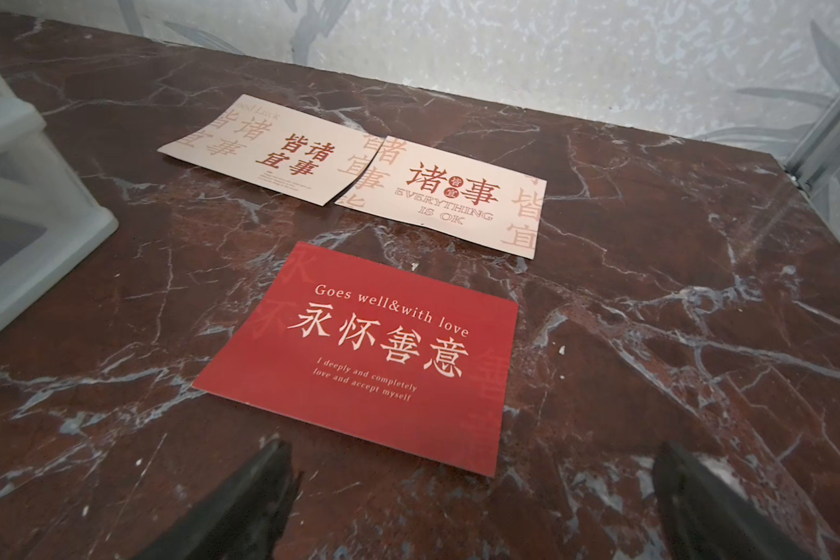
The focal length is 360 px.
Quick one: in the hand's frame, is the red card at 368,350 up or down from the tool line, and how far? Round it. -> Move the gripper 4 centimetres down.
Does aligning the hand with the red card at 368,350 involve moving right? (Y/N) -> N
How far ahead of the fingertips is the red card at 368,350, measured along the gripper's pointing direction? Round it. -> 9 centimetres more.
